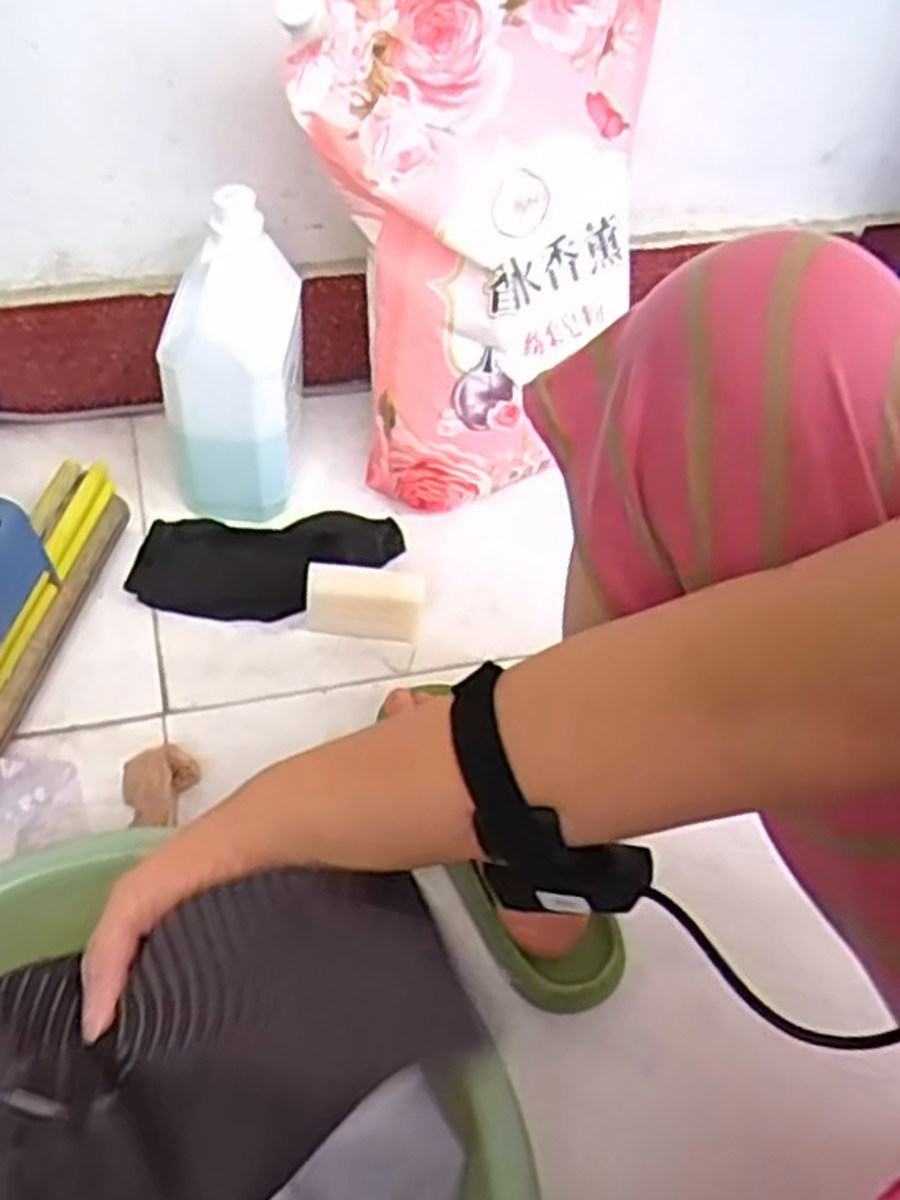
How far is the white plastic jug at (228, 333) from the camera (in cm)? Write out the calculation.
Edge pixels: (228, 185), (228, 520)
Actual span ≈ 28.9 cm
Span in pixels = 520 - 185 = 335 px
Focal length ≈ 1010 px
Depth = focal length * actual span / span in pixels = 1010 * 28.9 / 335 = 87.1 cm
